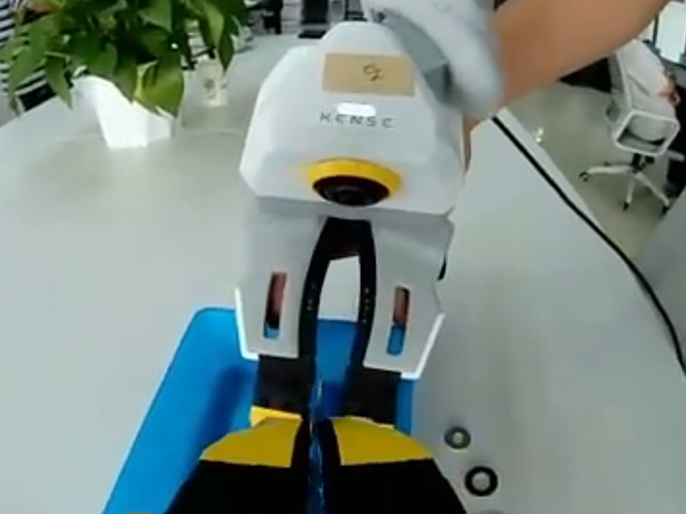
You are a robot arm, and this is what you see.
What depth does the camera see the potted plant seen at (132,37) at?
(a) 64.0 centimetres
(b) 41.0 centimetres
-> b
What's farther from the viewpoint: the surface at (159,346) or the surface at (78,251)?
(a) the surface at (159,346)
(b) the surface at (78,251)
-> b
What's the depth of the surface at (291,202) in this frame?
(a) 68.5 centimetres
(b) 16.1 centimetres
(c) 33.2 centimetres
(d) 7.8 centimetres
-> b
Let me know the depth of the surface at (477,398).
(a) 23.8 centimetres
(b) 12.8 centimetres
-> a
